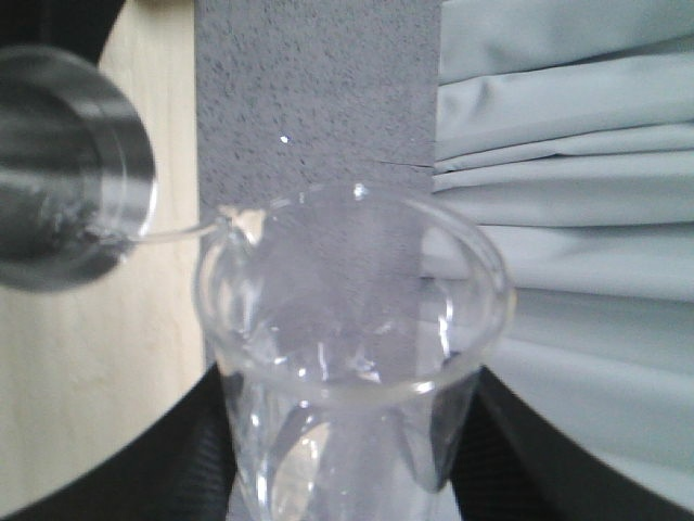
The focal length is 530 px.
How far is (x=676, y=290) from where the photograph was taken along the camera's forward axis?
435 millimetres

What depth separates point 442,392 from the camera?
105mm

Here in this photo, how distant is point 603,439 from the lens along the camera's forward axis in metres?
0.49

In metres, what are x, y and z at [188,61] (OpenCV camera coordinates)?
(-0.085, -0.097, 0.277)

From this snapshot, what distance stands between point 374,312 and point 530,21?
0.45 metres

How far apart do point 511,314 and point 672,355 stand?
134 mm

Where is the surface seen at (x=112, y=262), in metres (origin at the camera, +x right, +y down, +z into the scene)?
(-0.053, 0.003, 0.119)

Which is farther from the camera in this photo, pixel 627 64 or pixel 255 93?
pixel 627 64

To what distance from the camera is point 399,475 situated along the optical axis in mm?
82

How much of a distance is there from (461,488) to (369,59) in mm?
396

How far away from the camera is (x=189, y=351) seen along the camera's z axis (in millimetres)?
299

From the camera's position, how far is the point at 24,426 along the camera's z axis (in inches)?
9.10

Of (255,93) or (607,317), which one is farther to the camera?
(607,317)

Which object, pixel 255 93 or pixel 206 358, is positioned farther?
pixel 255 93

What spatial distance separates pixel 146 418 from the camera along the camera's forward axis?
28.0 cm

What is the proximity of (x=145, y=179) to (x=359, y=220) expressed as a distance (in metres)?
0.06

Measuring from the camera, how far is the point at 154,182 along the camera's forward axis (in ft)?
0.42
